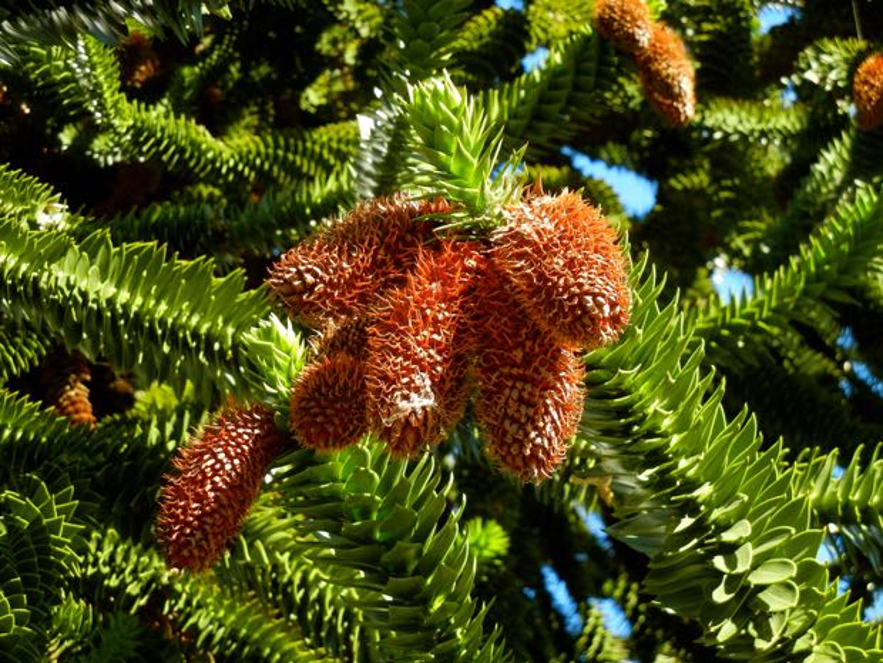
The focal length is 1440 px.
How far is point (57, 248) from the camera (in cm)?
90.8
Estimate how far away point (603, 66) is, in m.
1.132
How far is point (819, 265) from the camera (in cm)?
102.4
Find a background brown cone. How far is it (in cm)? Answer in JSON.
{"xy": [215, 486], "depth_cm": 72.9}
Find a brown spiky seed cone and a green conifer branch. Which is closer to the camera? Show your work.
Brown spiky seed cone: pixel (524, 388), depth ≈ 67.5 cm
Green conifer branch: pixel (178, 133), depth ≈ 116.7 cm
Depths: 67.5 < 116.7
Answer: brown spiky seed cone
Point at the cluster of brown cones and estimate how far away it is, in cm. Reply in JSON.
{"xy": [418, 351], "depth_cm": 66.6}
